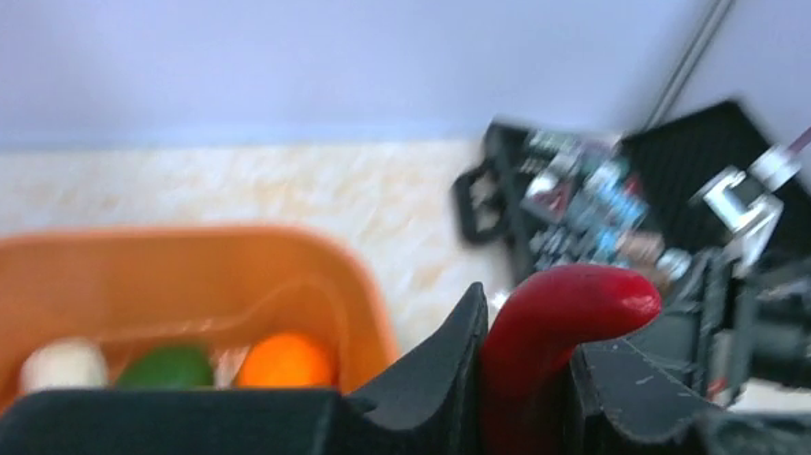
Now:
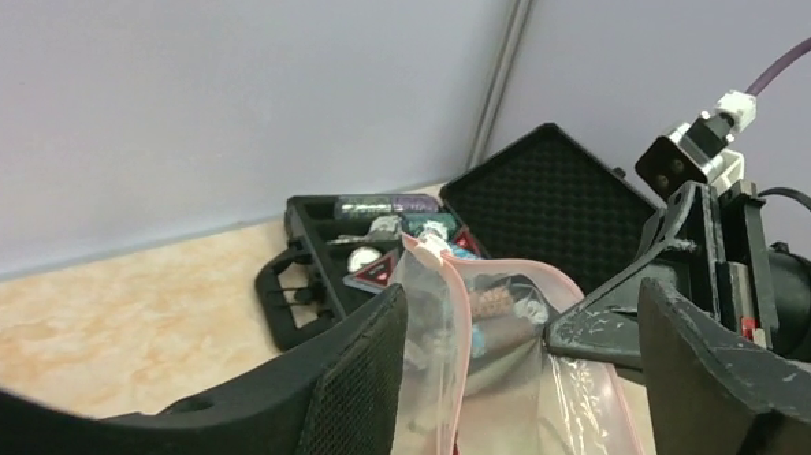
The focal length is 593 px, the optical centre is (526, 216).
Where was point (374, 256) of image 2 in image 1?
[551, 185]
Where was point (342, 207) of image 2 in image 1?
[531, 140]
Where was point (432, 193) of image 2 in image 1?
[614, 138]
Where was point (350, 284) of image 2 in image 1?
[525, 208]
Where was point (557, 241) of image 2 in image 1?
hidden
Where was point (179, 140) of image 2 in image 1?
[419, 59]
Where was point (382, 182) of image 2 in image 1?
[567, 123]
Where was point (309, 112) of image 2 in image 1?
[521, 52]
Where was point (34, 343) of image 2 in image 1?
[302, 193]
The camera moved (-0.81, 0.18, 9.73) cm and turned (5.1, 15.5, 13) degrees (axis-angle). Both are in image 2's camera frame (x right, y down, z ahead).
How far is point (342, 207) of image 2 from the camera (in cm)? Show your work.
Same point in image 1: (531, 140)
Lens distortion: small
Corrected for the turn = (531, 140) rotated by (-5.1, -15.5, -13) degrees = (357, 211)
Disparity in x = 357 − 342 = 15 px
Pixels from centre = 357 − 526 = -169 px
Depth = (focal length × move right − pixels from centre × move ahead) / disparity = (593 × (-0.81) − (-169) × 9.73) / 15 = (-480.33 − (-1644.37)) / 15 = 1164.04 / 15 = 77.6 cm
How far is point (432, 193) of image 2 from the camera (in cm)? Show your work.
Same point in image 1: (614, 138)
Lens distortion: small
Corrected for the turn = (614, 138) rotated by (-5.1, -15.5, -13) degrees = (440, 192)
Disparity in x = 440 − 432 = 8 px, too small to triangulate
Estimated depth ≈ 98.9 cm
